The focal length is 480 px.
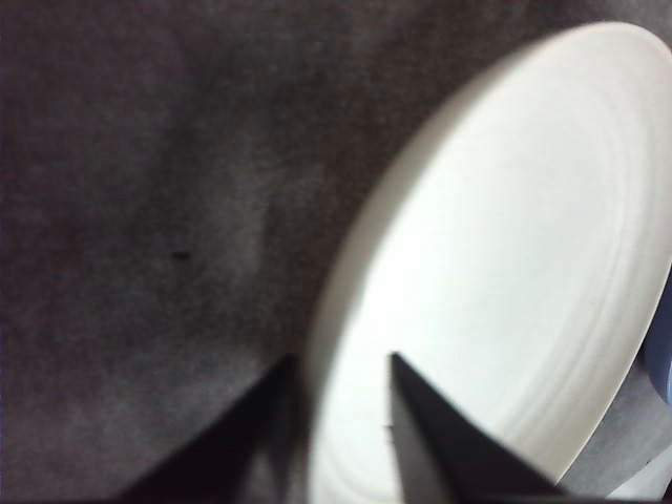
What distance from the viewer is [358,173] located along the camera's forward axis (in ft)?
0.43

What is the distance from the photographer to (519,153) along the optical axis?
0.15 meters

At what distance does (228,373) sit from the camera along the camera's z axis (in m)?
0.13

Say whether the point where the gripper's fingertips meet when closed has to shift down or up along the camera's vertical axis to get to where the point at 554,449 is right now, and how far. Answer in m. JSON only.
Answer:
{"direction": "down", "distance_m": 0.064}

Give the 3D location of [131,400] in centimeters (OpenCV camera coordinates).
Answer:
(-5.1, 3.6, 11.5)

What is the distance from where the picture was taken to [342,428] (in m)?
0.15

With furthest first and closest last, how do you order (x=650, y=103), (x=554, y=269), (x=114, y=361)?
1. (x=554, y=269)
2. (x=650, y=103)
3. (x=114, y=361)

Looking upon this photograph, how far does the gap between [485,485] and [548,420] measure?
18.6 cm

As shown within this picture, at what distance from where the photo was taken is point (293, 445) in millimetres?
108

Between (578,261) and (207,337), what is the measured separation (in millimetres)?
161

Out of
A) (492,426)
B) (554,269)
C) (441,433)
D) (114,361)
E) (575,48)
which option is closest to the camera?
(441,433)

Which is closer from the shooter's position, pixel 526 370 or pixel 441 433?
pixel 441 433

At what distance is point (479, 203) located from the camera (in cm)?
14.6

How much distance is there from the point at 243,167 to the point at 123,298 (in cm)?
4.0

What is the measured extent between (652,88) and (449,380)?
0.402ft

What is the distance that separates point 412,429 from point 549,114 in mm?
108

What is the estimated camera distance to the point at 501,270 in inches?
6.63

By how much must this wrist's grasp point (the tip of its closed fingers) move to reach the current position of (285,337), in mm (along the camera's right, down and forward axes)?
(-18, -5, 13)

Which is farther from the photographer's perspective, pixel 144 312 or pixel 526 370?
pixel 526 370

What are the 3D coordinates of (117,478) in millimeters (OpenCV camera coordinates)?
(-57, 57, 120)

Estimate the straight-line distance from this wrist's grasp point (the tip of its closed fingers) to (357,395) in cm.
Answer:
2.5

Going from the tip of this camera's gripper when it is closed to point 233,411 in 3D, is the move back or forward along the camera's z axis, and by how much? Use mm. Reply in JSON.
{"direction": "back", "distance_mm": 31}

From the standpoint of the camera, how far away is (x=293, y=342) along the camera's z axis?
0.14 metres

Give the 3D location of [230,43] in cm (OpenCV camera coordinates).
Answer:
(-2.4, -4.4, 10.0)

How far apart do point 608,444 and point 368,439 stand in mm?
277

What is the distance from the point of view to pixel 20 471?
105 mm

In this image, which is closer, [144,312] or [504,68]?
[144,312]
